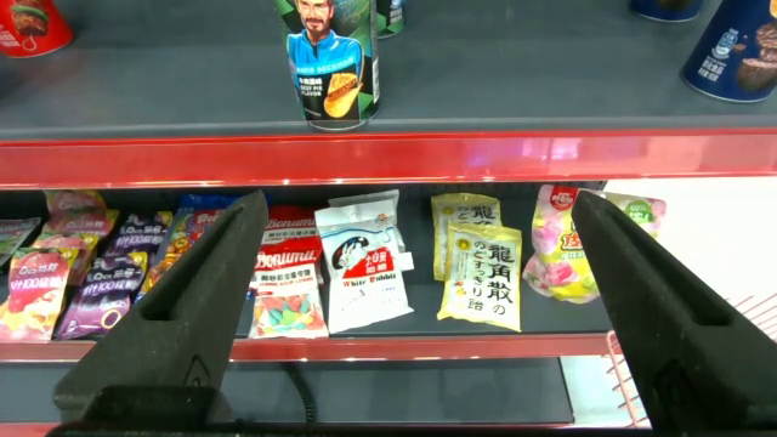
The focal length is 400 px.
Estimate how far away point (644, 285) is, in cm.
9.3
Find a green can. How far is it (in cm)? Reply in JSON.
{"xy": [330, 30], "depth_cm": 25.0}
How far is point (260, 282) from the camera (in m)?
0.67
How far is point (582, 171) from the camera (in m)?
0.33
